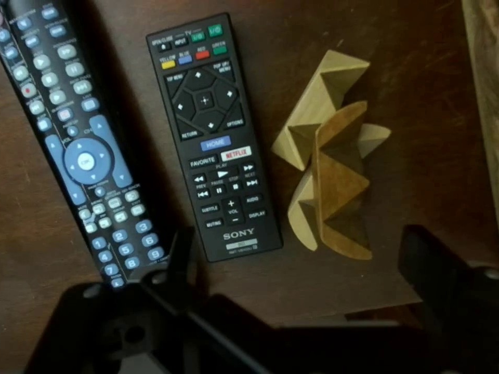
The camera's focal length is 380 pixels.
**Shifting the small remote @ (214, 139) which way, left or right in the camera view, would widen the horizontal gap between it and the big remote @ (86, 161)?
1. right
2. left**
1

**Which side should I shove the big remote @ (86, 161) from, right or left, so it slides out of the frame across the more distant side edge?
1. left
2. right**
1

